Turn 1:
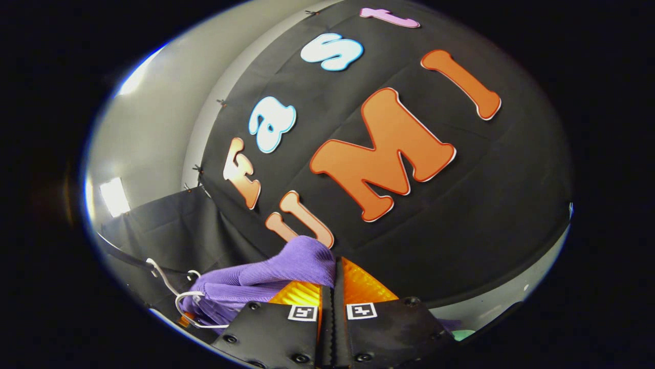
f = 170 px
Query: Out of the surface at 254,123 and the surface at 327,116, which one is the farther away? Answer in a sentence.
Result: The more distant is the surface at 254,123.
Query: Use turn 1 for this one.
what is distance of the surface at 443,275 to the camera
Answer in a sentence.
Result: The camera is 0.506 m from the surface at 443,275.
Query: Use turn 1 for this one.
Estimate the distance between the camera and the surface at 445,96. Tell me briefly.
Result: 0.332 m.
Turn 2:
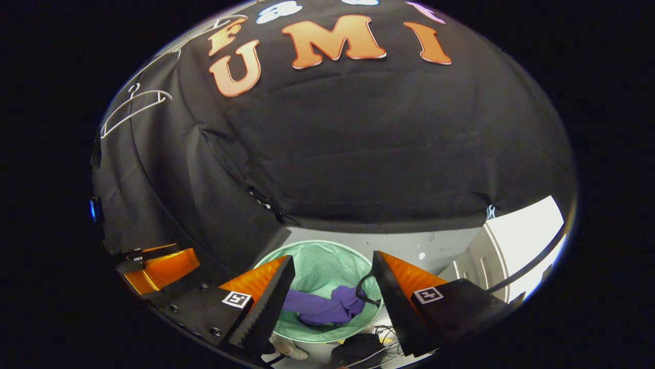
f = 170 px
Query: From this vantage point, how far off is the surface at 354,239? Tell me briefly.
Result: Roughly 1.173 m.
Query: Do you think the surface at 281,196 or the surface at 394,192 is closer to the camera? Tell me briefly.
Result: The surface at 394,192, it seems.
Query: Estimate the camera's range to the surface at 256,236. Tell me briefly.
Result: 0.943 m, roughly.
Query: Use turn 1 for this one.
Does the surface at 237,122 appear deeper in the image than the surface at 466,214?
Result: yes
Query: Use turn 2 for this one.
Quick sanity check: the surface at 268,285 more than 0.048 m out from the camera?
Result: yes
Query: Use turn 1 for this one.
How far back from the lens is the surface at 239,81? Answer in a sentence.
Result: It's roughly 0.656 m from the lens.
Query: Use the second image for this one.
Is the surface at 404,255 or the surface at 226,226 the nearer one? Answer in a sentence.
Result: The surface at 226,226 is closest.
